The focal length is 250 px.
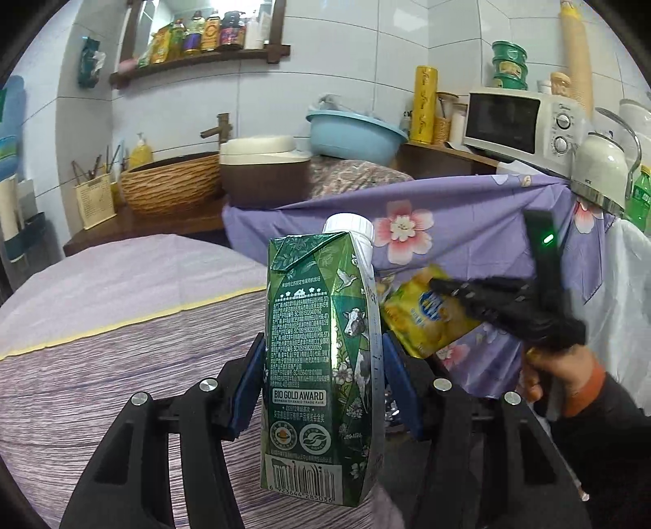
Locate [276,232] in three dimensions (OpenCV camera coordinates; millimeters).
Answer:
(-125, -100, 597)

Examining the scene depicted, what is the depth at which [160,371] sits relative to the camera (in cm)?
19.9

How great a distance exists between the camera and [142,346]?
220 millimetres

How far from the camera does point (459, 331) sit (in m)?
0.228

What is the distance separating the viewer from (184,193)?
1.832 ft

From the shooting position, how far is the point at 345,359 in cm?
8.6

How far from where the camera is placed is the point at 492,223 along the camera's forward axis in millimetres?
483

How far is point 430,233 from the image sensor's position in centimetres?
54.6

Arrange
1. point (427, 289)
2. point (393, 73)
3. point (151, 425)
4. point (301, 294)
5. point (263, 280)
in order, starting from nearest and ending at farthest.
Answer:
point (151, 425) < point (301, 294) < point (427, 289) < point (263, 280) < point (393, 73)

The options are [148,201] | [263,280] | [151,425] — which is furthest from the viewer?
[148,201]

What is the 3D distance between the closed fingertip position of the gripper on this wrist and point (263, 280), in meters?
0.241

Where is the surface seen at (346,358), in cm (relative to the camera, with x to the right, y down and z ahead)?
(0.7, 3.1, 8.7)

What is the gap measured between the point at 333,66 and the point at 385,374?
1150mm

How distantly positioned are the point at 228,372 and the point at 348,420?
0.156 feet

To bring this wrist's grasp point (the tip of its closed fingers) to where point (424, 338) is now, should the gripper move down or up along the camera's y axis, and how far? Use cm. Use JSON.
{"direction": "down", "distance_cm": 3.4}

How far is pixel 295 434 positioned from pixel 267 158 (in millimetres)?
557

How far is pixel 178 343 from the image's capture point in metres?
0.236

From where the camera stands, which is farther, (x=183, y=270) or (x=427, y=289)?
(x=183, y=270)

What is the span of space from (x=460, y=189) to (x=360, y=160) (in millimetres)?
305

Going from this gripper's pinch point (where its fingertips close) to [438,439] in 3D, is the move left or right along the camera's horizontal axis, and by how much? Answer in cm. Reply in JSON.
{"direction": "right", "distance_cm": 3.0}

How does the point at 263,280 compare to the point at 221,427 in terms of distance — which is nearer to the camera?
the point at 221,427

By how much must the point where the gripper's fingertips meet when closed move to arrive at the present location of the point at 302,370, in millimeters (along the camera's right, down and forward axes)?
(-9, 1, -44)

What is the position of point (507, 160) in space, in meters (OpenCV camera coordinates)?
(0.575, -0.357, 0.581)

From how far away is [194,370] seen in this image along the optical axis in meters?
0.210

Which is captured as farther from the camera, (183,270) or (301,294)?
(183,270)

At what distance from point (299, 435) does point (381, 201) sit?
0.544 meters

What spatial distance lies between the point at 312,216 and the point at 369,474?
578 mm
